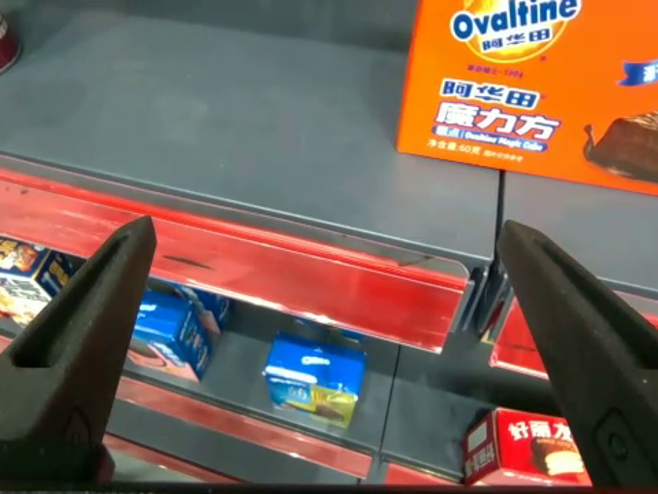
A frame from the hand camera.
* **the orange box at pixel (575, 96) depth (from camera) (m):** 0.185
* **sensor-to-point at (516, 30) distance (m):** 0.170
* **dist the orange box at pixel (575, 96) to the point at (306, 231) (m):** 0.122
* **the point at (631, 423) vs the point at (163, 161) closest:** point at (631, 423)
